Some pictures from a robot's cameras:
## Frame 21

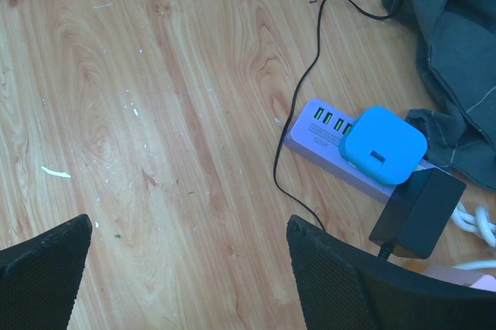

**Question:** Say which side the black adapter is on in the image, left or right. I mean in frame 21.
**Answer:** right

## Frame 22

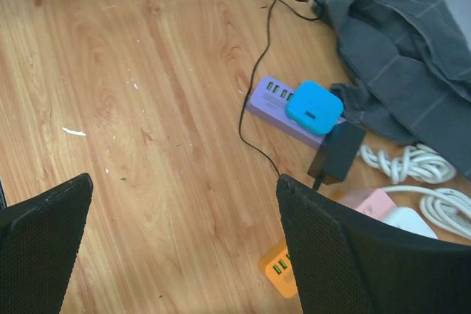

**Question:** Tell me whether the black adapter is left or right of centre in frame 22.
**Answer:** right

